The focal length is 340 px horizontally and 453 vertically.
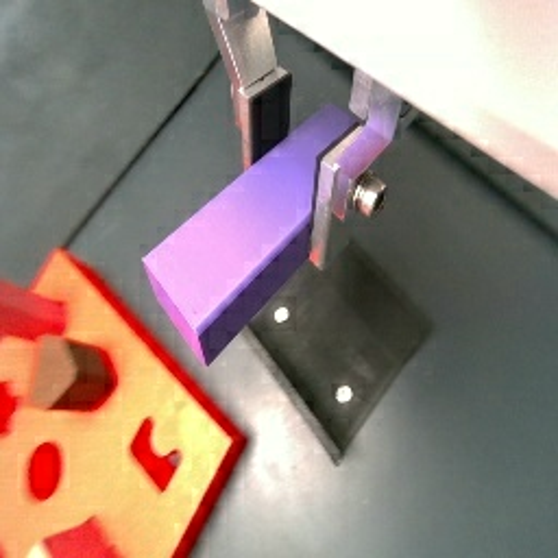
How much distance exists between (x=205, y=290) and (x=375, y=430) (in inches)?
8.36

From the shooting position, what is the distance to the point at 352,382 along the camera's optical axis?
0.948 feet

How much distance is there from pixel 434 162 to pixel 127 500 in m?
0.349

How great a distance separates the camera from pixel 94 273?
1.187 feet

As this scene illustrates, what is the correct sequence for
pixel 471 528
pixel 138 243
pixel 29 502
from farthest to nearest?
pixel 138 243 → pixel 29 502 → pixel 471 528

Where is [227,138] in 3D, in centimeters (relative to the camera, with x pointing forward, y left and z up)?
(38.1, 5.0, 12.0)

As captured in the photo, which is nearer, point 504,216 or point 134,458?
point 134,458

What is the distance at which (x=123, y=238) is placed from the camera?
381 mm

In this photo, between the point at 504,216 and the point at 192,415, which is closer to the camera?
the point at 192,415

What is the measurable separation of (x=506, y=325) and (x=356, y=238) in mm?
136

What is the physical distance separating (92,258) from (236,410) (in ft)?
0.705

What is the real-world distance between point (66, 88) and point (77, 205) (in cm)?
9.3

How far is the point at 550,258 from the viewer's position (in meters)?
0.285

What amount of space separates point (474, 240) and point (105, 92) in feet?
1.272

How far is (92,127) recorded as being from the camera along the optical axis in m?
0.371

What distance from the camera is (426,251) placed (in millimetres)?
308

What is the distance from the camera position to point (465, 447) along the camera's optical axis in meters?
0.267

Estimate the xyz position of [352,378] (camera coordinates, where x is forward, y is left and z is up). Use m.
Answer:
(0.290, -0.068, -0.062)

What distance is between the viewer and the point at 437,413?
27.7cm

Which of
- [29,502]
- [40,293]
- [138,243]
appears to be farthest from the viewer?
[138,243]

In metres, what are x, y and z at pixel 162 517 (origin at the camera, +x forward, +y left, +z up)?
(0.255, 0.083, -0.134)

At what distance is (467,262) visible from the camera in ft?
0.979

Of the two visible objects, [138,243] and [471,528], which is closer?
[471,528]
